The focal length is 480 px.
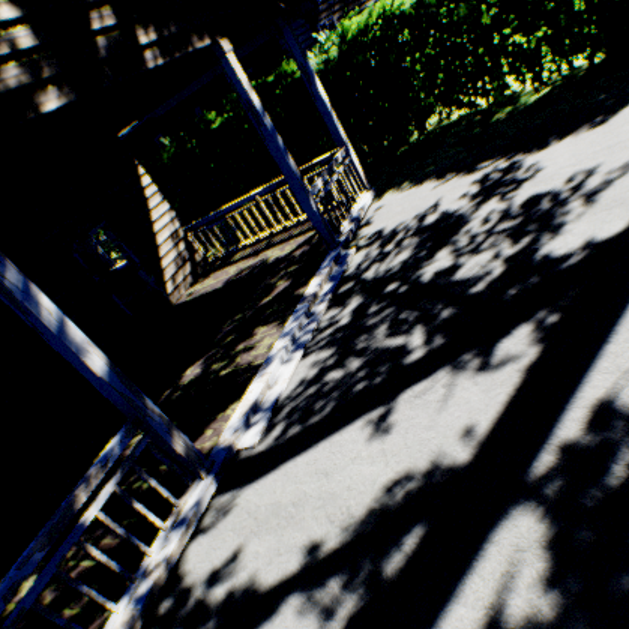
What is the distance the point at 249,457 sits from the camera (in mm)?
5252

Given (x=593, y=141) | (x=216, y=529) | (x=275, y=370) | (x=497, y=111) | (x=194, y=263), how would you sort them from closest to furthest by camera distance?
(x=216, y=529) < (x=275, y=370) < (x=593, y=141) < (x=497, y=111) < (x=194, y=263)

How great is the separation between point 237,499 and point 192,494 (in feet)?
1.65

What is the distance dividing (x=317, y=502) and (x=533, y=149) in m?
7.03

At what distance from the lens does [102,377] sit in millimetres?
4473

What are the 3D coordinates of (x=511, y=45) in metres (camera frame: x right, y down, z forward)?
(3.93, -5.23, 9.98)

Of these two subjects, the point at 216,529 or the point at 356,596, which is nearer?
the point at 356,596

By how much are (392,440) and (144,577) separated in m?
2.57

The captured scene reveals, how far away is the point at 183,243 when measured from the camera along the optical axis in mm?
12883

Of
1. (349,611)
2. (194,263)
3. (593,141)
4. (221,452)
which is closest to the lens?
(349,611)

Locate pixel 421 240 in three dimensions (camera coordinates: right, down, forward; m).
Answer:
(1.68, -1.11, 7.58)

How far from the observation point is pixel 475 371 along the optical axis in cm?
442

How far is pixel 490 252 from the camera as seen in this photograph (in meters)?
6.12

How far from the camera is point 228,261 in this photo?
12.5 meters

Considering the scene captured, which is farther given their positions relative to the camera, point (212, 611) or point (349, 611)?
point (212, 611)

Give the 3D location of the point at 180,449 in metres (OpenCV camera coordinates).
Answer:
(-1.35, 1.40, 4.90)

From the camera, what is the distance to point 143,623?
159 inches

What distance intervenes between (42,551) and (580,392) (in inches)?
171

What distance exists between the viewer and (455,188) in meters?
8.65

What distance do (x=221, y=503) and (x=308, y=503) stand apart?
3.80 ft

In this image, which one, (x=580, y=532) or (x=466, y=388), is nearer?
(x=580, y=532)

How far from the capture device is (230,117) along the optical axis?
15161 millimetres

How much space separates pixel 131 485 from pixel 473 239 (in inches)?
217
